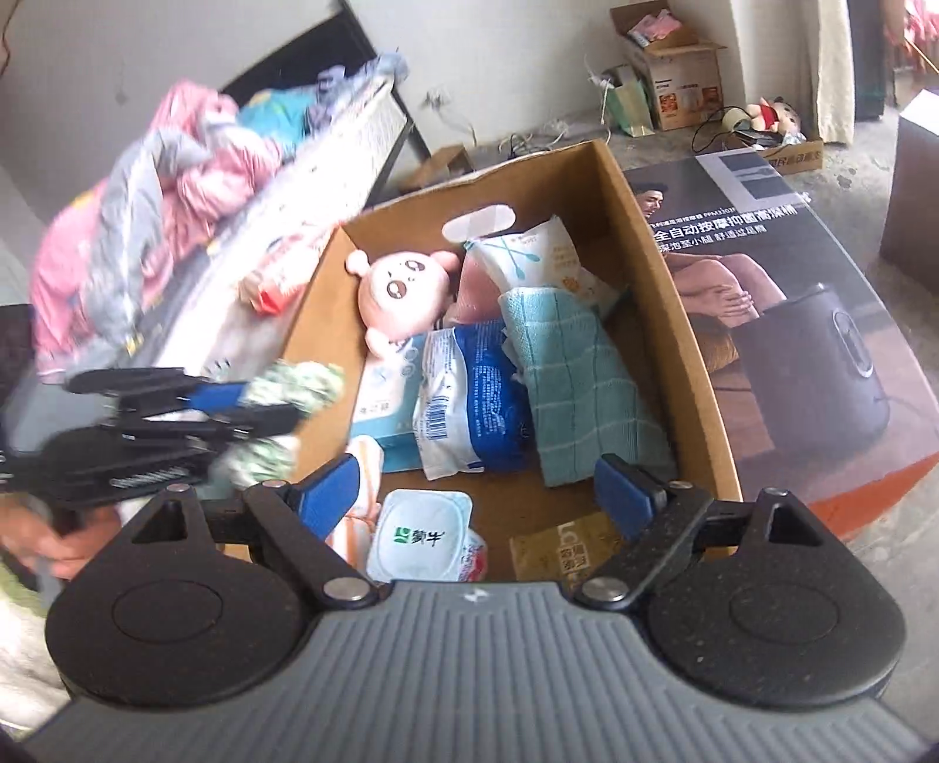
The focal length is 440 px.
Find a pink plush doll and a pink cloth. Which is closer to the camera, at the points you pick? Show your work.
Pink plush doll: pixel (405, 290), depth ~ 42.9 cm
Pink cloth: pixel (213, 189), depth ~ 107.0 cm
Comparison: 42.9 < 107.0
Answer: pink plush doll
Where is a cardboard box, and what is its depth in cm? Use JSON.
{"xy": [679, 73], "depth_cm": 125.7}
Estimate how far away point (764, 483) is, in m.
0.289
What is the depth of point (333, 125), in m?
1.270
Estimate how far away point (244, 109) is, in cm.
135.9
